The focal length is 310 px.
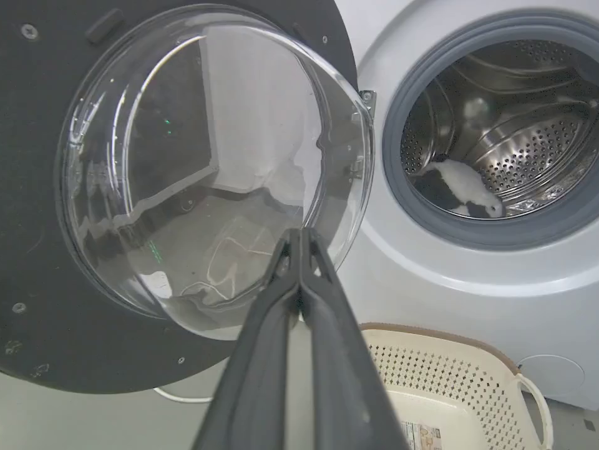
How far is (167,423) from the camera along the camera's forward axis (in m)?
0.568

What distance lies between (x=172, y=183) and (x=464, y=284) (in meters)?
0.511

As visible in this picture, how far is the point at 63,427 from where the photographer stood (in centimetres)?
55.7

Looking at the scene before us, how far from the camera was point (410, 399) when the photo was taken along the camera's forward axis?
0.592 metres

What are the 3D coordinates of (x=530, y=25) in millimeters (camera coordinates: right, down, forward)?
(284, -246, 348)

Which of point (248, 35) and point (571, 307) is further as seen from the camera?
point (571, 307)

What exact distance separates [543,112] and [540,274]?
406 mm

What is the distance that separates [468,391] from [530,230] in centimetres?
32.1

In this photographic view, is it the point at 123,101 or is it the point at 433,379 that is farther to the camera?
the point at 433,379

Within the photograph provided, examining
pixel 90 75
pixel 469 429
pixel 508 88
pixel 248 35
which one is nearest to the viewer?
pixel 90 75

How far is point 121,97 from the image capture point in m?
0.199

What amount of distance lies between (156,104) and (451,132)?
0.761 m

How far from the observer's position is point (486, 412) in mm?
527

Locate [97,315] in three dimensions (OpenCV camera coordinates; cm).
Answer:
(-15.7, 7.0, 23.6)

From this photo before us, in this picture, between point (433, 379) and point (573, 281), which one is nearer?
point (573, 281)

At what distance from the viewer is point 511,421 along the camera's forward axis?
0.467 m

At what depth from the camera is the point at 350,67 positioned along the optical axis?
37.6 cm

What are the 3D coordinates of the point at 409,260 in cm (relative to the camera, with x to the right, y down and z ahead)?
(20.3, 6.7, 56.1)

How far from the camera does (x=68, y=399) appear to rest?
602 mm

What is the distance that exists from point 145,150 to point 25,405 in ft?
2.335

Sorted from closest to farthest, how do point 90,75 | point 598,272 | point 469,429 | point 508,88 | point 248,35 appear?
point 90,75 < point 248,35 < point 598,272 < point 469,429 < point 508,88

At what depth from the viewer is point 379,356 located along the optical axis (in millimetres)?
592

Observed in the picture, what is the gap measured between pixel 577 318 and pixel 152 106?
65.4cm
